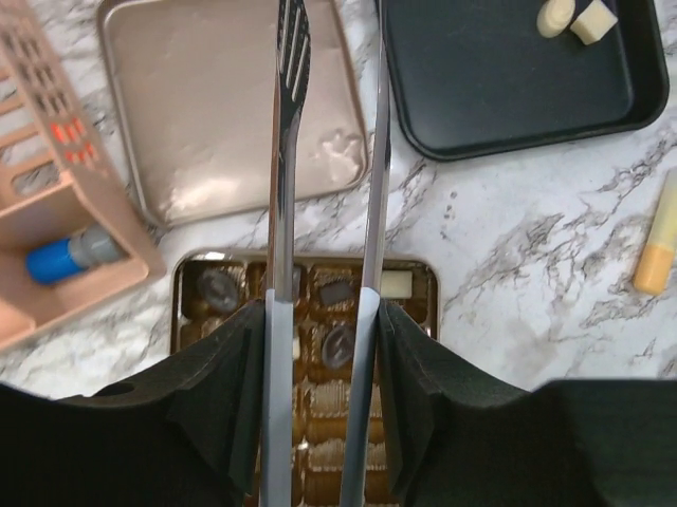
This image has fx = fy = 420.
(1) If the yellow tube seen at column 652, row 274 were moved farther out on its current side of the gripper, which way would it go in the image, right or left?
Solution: right
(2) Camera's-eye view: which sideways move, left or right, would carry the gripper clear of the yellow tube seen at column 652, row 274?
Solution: left
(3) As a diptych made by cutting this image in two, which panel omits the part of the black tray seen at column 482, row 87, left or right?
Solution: left
